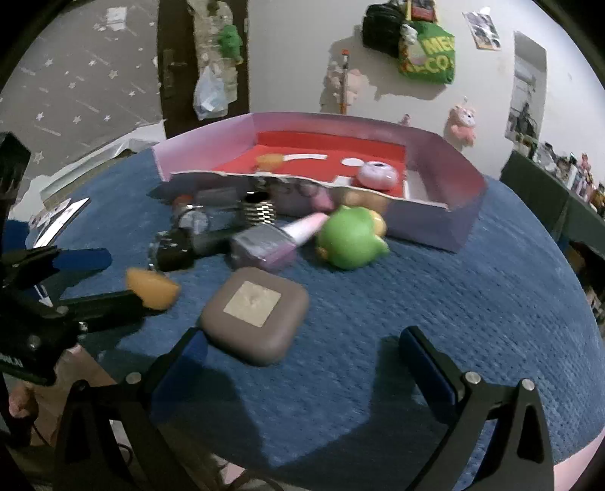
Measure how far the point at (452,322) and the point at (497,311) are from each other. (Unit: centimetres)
5.0 cm.

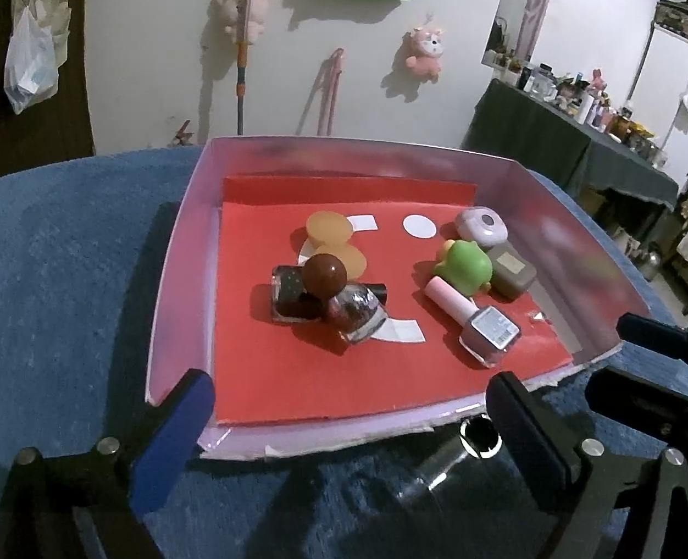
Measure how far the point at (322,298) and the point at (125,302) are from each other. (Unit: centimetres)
14.1 cm.

